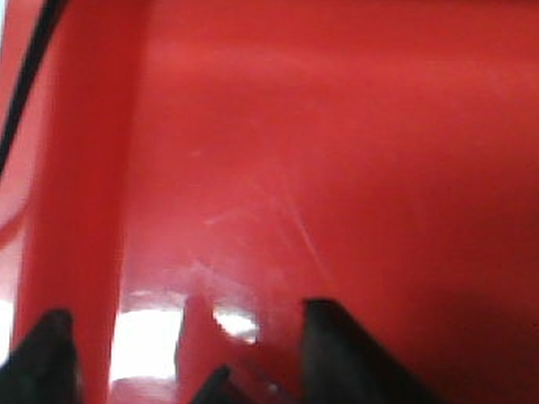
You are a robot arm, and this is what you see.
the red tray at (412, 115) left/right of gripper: Right.
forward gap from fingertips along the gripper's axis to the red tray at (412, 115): 6.9 centimeters.
